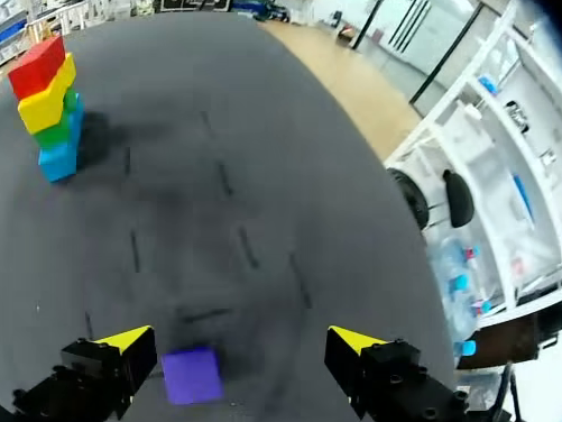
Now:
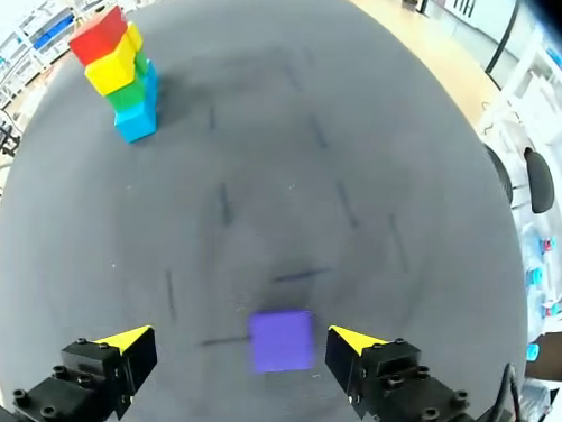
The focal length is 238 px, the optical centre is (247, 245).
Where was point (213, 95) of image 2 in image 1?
[131, 138]
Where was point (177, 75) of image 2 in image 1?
[103, 110]
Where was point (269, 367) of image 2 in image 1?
[186, 400]
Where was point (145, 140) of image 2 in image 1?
[65, 181]
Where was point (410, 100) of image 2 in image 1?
[320, 141]
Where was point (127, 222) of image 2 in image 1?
[48, 265]
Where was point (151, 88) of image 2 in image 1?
[76, 125]
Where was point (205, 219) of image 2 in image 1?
[118, 264]
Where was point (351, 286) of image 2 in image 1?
[256, 322]
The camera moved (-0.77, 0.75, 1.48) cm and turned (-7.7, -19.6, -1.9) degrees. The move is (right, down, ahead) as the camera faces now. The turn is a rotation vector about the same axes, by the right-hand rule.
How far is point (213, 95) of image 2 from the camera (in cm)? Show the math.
Match in image 1: (131, 138)
Lens distortion: too large to triangulate
Depth by eye ≈ 19.4 cm
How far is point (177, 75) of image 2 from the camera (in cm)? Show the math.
Match in image 1: (103, 110)
Lens distortion: too large to triangulate
Depth by eye ≈ 21.2 cm
